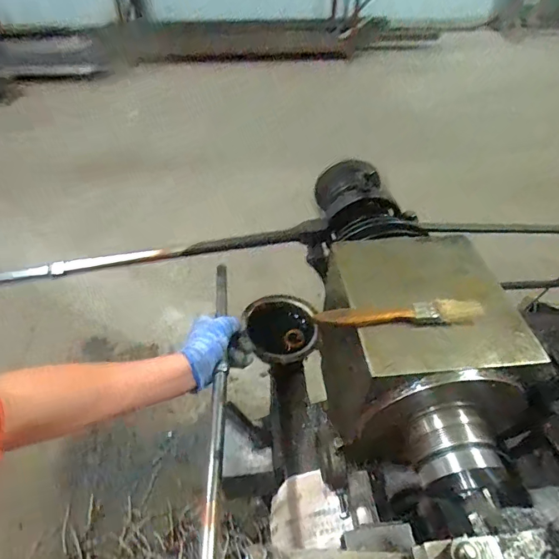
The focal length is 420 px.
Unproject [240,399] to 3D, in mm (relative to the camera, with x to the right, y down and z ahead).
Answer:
(-63, 196, 691)

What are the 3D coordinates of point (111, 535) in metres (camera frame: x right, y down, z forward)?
(-0.460, 0.704, 1.160)

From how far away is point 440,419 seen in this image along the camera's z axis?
362 millimetres

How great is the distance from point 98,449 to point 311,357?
37.19 inches

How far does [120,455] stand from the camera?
1298mm

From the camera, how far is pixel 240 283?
2.206ft

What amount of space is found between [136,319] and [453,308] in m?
0.50

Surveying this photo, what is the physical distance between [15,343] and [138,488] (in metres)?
0.78

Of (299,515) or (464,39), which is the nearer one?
(299,515)

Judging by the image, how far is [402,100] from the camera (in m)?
0.63

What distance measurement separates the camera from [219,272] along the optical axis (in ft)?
2.11

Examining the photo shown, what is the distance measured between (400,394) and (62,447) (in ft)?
4.07

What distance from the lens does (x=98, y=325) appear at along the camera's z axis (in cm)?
67.7

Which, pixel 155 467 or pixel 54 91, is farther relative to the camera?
pixel 155 467

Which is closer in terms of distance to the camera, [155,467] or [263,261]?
[263,261]

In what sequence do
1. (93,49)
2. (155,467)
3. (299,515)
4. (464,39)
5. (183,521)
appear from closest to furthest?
(93,49) < (299,515) < (464,39) < (183,521) < (155,467)

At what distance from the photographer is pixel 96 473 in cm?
125.5

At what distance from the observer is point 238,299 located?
69.9 cm

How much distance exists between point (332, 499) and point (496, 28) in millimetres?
675

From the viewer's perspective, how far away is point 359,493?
1.485 ft

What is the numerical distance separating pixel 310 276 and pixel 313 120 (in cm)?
25.3

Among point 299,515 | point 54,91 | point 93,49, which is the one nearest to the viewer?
point 93,49

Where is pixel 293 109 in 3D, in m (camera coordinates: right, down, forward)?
(0.017, -0.205, 0.508)
